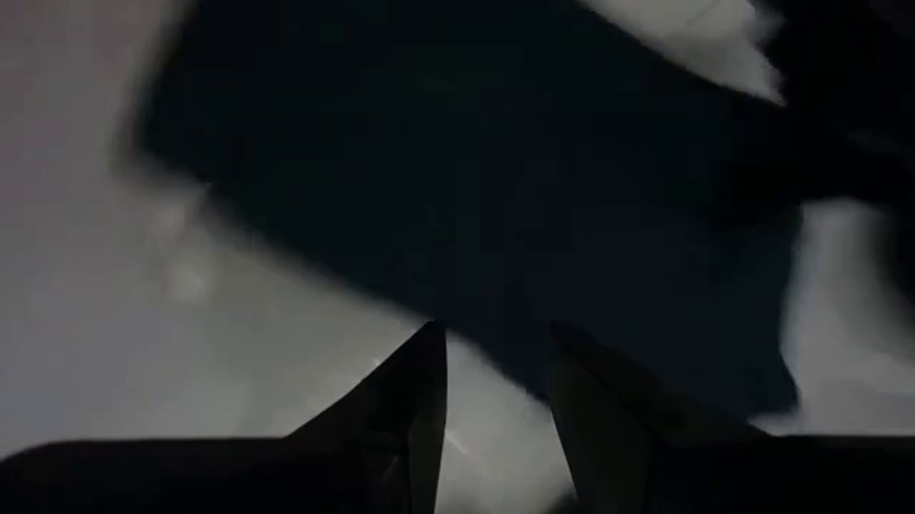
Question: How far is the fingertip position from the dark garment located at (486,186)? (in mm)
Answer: approx 121 millimeters

